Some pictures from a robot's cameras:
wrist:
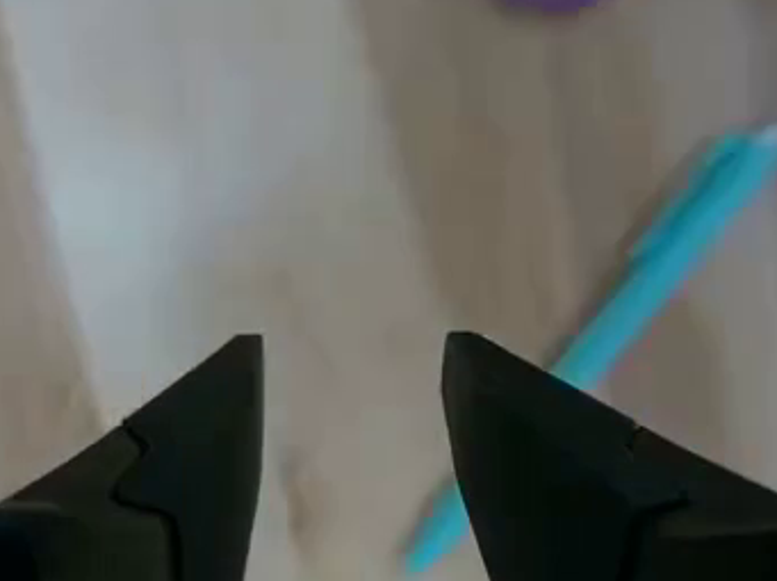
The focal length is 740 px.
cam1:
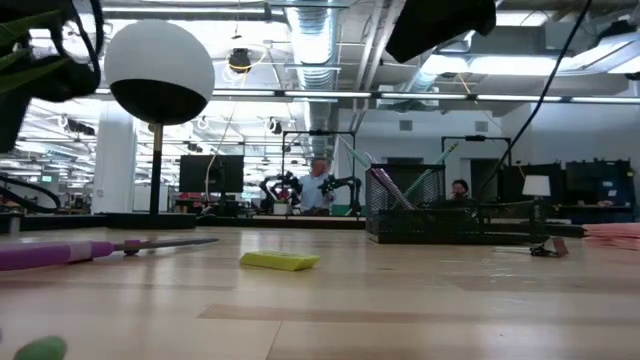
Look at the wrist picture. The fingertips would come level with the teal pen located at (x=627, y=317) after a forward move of 2.7 in.
